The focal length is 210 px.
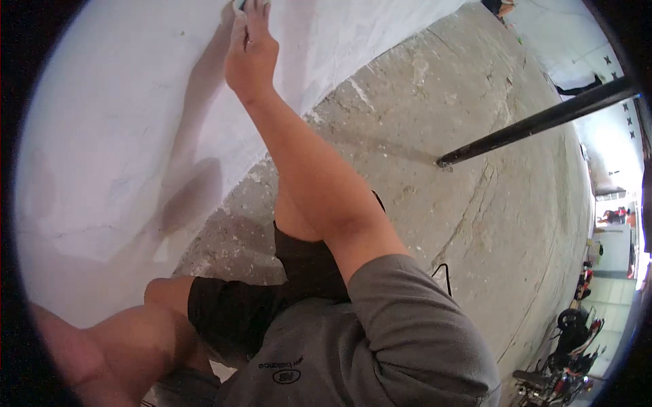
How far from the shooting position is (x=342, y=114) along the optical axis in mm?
817

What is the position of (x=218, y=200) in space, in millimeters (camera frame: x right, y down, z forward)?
(-412, -22, 646)

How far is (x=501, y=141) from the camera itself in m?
0.502

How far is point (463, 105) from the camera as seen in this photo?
3.198ft

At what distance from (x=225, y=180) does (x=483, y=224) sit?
3.935 ft

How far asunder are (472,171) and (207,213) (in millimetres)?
1225

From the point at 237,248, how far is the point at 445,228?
873 mm

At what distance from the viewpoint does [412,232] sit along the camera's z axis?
82.6cm

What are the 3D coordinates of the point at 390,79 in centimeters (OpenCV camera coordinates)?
(26.3, -63.1, 87.8)

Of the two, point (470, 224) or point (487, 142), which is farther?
point (470, 224)

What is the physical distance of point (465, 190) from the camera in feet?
2.971

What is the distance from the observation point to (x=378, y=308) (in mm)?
181

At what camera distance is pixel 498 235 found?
930 millimetres

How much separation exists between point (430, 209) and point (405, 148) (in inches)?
11.21

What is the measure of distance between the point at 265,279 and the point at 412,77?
3.880 feet

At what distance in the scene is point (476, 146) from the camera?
0.623 metres

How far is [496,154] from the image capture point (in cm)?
100.3

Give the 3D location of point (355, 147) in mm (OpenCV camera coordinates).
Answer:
(72, -234, 811)

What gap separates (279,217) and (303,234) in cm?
6.8
